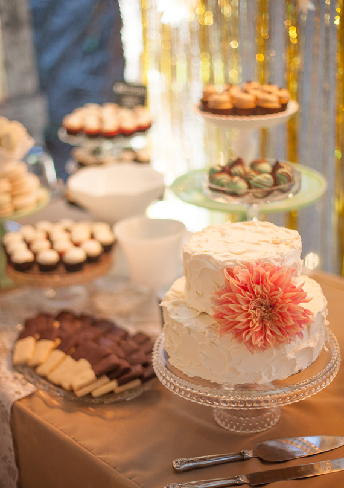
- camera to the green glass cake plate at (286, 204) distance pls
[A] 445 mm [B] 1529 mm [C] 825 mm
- B
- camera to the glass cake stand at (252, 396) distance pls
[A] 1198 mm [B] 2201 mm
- A
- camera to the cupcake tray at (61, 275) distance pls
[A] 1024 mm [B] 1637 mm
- B
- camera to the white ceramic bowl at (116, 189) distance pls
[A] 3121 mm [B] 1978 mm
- B
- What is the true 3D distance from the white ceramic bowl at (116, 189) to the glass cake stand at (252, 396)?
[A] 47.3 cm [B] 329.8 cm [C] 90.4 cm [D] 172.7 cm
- C
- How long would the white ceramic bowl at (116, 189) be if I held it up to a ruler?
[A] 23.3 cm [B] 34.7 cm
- A
